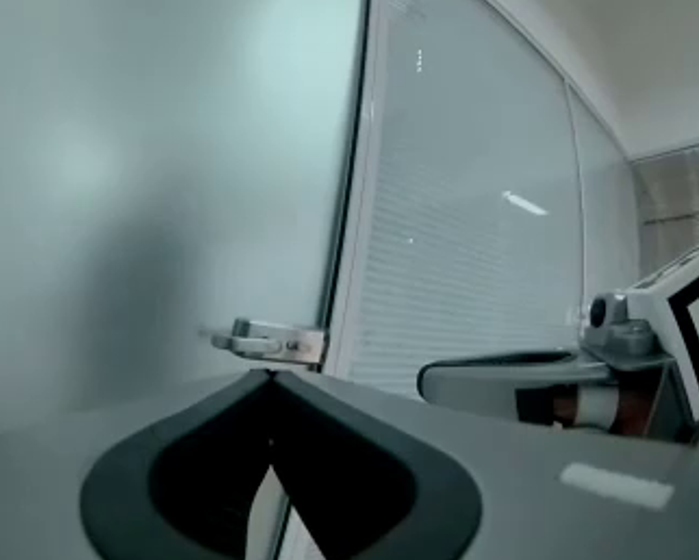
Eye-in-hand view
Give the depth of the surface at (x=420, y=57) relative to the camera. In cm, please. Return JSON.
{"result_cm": 80.2}
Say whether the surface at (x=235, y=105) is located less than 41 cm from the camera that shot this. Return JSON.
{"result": false}
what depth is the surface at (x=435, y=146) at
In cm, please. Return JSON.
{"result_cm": 82.5}
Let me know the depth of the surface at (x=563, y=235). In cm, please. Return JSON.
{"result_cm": 127.6}
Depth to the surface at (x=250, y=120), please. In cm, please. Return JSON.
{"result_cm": 56.4}
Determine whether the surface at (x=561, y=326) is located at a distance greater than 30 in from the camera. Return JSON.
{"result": true}
